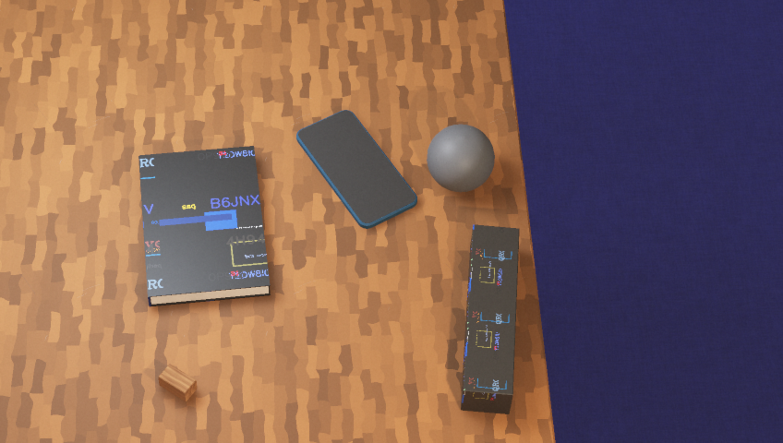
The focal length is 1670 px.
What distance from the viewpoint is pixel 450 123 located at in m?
1.794

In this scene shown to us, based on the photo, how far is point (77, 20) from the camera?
185.6cm

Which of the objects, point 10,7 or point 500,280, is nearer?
point 500,280

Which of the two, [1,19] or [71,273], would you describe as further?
[1,19]

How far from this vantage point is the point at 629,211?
2632mm

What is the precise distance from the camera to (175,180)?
67.44 inches

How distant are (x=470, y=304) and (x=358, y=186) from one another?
19.6cm

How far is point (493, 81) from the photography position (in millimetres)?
1830

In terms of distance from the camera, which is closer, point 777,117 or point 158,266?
point 158,266

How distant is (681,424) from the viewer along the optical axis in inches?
95.18

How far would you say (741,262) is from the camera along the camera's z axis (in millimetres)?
2585

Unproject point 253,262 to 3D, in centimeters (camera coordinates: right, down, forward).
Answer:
(-13.7, 4.1, 165.9)

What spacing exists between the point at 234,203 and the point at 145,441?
10.72 inches

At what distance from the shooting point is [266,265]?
1658 millimetres

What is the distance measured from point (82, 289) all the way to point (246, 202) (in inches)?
7.31

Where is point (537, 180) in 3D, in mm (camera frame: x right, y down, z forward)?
(233, -65, 2661)

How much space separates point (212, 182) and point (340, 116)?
0.163 meters

